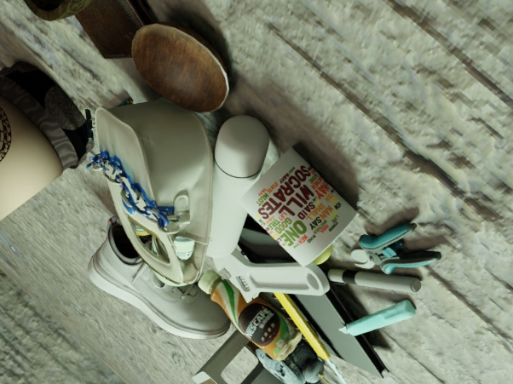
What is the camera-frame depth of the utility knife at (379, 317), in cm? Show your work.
Edge pixels: (345, 333), (414, 304)
Real span across the line of sight ≈ 8.2 cm
Apparent span = √((414 − 345)² + (333 − 304)²) = 75 px
Focal length ≈ 780 px
Distance = focal length × real span ÷ apparent span = 780 × 8.2 ÷ 75 = 85.3 cm
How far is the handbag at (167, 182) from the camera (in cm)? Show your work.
Edge pixels: (146, 101), (174, 285)
Real span across the line of sight ≈ 20.3 cm
Apparent span = √((174 − 146)² + (285 − 101)²) = 186 px
Distance = focal length × real span ÷ apparent span = 780 × 20.3 ÷ 186 = 85.1 cm
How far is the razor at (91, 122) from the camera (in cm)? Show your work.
Edge pixels: (87, 136), (130, 97)
Real span across the line of sight ≈ 7.4 cm
Apparent span = √((130 − 87)² + (136 − 97)²) = 58 px
Distance = focal length × real span ÷ apparent span = 780 × 7.4 ÷ 58 = 99.5 cm
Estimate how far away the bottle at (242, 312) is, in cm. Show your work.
Edge pixels: (201, 276), (294, 349)
Real span across the line of sight ≈ 17.1 cm
Apparent span = √((294 − 201)² + (349 − 276)²) = 118 px
Distance = focal length × real span ÷ apparent span = 780 × 17.1 ÷ 118 = 113.0 cm
